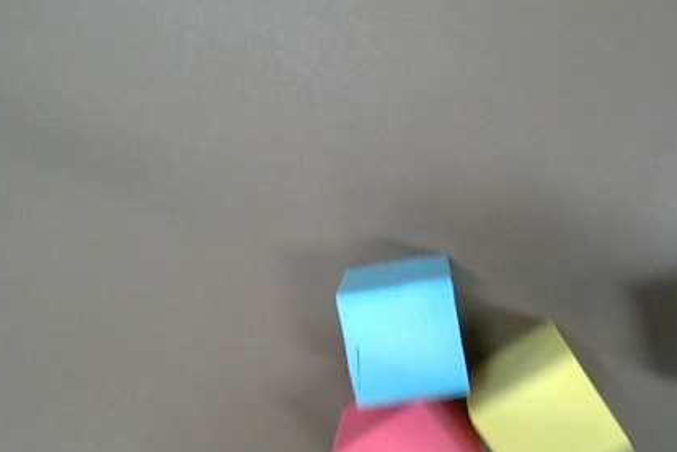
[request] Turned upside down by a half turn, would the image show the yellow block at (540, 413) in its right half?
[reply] No.
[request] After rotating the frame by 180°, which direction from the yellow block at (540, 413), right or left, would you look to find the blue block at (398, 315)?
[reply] Right.
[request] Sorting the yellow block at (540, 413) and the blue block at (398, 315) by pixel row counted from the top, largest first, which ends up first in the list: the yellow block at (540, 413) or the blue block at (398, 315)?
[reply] The yellow block.
